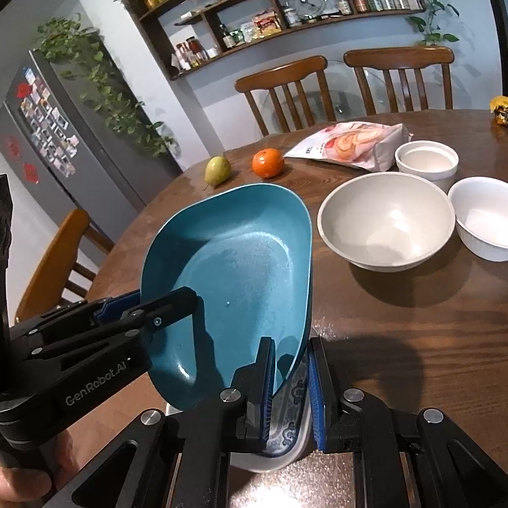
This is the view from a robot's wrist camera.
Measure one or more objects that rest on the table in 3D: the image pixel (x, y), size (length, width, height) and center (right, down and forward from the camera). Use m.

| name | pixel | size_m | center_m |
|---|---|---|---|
| white bowl | [394, 221] | [0.134, 0.130, 0.054] | [0.143, -0.031, 0.258] |

